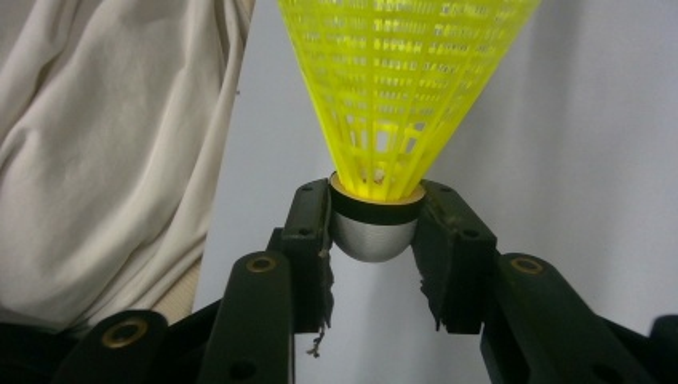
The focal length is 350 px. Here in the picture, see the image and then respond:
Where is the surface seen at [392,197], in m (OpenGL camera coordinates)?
(0.013, -0.001, -0.081)

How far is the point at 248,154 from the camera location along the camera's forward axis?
20.4cm

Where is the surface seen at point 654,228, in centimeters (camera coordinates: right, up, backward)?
(16.9, -1.9, -18.3)

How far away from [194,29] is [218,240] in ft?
0.489

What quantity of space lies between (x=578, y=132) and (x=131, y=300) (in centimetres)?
30.3

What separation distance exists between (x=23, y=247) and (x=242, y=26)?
0.656 feet

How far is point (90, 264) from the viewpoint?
8.65 inches

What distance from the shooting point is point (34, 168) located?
191 mm

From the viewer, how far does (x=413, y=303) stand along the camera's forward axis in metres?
0.189

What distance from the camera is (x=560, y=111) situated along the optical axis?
193 millimetres

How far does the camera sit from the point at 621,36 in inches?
7.66

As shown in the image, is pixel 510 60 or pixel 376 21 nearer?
pixel 376 21

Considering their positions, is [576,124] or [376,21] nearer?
[376,21]

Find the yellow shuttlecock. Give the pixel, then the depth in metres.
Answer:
[400,88], 0.064 metres

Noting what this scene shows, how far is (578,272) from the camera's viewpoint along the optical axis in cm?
18.4

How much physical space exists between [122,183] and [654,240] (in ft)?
1.014

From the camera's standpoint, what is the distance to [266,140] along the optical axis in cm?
20.4

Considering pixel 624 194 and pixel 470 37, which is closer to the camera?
pixel 470 37
